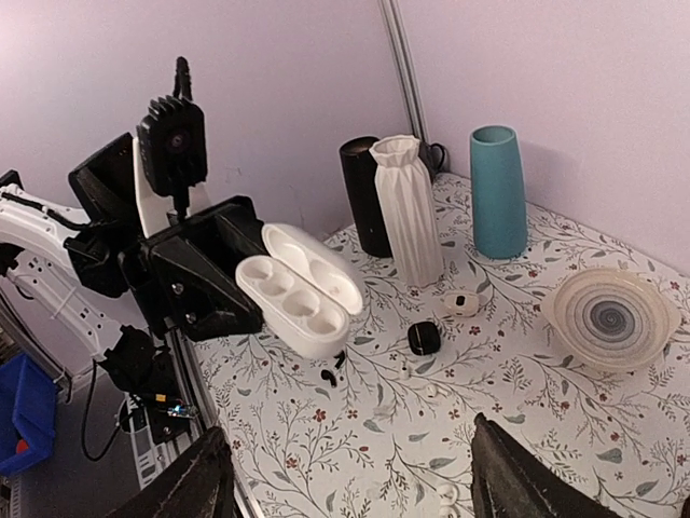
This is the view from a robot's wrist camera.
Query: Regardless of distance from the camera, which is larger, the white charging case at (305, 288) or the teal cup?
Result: The teal cup
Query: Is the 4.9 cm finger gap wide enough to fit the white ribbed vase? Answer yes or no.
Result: No
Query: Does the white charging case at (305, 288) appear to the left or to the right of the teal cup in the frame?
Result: Left
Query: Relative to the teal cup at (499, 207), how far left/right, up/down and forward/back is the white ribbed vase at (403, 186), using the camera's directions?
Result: Left: 15.9 cm, up: 2.0 cm and back: 4.0 cm
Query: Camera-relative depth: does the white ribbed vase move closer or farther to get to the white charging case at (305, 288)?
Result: Closer
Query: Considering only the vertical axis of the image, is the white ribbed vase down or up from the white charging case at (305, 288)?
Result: Up
